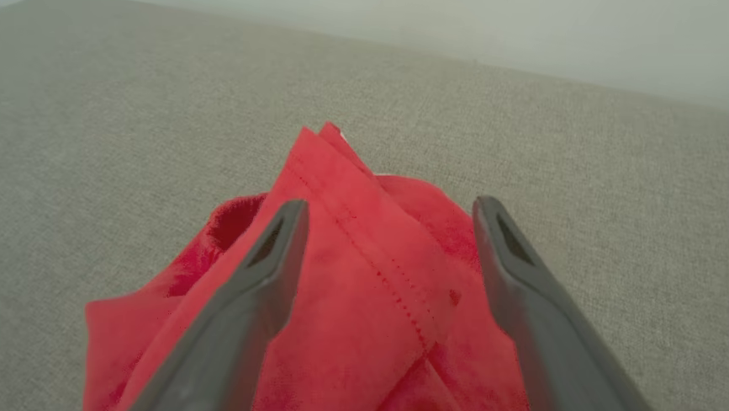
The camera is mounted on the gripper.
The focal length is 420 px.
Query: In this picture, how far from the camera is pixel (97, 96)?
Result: 334 millimetres
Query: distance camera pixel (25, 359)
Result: 198 millimetres
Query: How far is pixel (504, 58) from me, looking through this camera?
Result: 442 millimetres
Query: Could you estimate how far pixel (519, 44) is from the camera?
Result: 423 millimetres
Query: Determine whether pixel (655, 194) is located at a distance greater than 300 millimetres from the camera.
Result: no
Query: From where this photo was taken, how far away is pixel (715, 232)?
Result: 191 millimetres
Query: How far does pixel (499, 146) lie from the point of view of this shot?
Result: 249 millimetres
